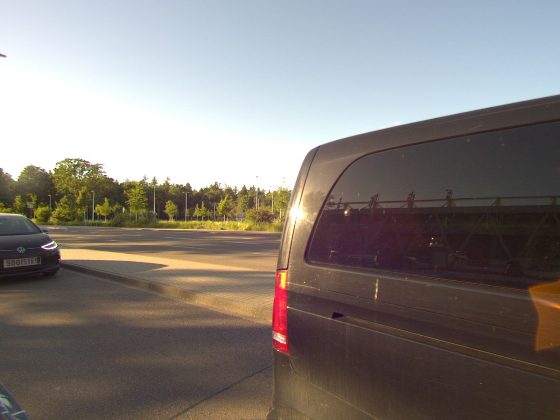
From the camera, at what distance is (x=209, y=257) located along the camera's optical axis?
12.3m

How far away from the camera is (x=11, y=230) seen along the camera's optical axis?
30.3ft

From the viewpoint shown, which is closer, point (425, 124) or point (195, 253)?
point (425, 124)

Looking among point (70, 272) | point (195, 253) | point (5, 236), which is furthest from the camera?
point (195, 253)

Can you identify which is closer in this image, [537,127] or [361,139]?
[537,127]

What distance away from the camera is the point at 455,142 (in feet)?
4.04

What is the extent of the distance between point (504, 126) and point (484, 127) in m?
0.06

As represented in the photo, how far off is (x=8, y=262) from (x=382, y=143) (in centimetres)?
883

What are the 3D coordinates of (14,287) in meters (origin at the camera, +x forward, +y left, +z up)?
(7.14, 5.60, -1.59)

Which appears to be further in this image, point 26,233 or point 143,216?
point 143,216

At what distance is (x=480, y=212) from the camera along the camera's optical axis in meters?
1.25

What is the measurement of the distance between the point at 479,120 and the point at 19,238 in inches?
364

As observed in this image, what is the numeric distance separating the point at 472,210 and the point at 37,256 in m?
9.09

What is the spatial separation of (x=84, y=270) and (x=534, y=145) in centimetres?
963

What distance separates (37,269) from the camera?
7.90 meters

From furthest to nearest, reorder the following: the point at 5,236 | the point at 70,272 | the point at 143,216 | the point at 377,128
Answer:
the point at 143,216 → the point at 70,272 → the point at 5,236 → the point at 377,128

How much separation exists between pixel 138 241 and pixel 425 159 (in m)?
21.6

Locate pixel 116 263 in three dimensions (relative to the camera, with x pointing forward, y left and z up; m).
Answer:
(9.77, 4.66, -1.47)

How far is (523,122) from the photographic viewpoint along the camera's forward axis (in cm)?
116

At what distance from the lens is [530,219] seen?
114cm

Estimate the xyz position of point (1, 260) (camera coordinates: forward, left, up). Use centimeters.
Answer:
(732, 602, -107)

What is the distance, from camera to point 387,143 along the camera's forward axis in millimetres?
1451

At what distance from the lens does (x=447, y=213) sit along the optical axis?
4.13 ft
